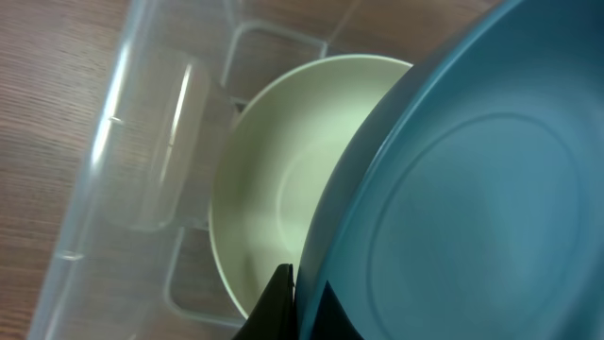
**Camera distance of the surface at 556,235?**
13.9 cm or so.

**Please give distance of the surface at 556,235 from the surface at 427,263.**
I'd say 6.7 cm.

**Which is nearer in depth, the surface at 395,68 or the surface at 131,267?**
The surface at 395,68 is nearer the lens.

**What's the camera-distance offset of the surface at 351,98 beyond the surface at 427,263?**
The surface at 351,98 is 9.9 cm farther back.

**depth of the surface at 478,195**
Roughly 12.5 cm from the viewpoint.

